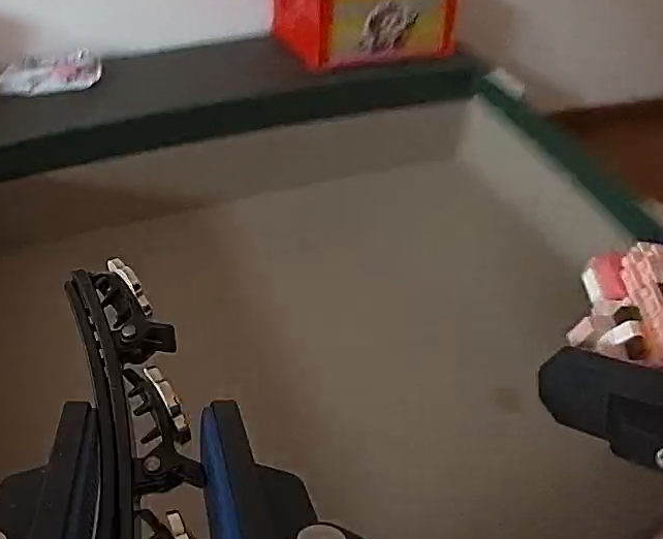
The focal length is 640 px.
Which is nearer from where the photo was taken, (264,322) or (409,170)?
(264,322)

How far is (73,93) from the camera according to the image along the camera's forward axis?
99.7 centimetres

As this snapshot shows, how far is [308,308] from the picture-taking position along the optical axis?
260mm

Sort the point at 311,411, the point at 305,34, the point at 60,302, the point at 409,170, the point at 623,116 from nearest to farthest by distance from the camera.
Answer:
1. the point at 311,411
2. the point at 60,302
3. the point at 409,170
4. the point at 305,34
5. the point at 623,116

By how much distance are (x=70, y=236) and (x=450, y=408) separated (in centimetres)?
18.0

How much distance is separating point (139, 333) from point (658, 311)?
0.387 feet

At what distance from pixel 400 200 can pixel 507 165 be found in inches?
2.43

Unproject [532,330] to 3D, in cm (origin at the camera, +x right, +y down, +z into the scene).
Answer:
(8.8, 2.6, 26.5)

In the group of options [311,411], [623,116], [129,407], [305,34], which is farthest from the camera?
[623,116]

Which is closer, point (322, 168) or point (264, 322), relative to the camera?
point (264, 322)

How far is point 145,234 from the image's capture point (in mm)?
279

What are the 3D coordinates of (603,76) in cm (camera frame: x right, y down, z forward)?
(90.8, -58.5, 185.1)

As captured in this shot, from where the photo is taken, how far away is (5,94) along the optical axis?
98.1 cm

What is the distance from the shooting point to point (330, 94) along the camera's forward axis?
0.30 meters

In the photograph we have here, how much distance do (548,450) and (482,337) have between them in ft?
0.19

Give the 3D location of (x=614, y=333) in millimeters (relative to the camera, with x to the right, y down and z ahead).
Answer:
(67, 14, 138)

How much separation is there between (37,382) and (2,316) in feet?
0.13

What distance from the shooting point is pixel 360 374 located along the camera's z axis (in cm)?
23.8

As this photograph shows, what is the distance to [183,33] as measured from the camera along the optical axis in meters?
1.16

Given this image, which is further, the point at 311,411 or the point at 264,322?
the point at 264,322

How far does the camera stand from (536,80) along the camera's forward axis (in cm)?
171.5

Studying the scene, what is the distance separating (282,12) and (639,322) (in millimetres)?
1172

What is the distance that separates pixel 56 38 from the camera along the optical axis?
104.6 cm
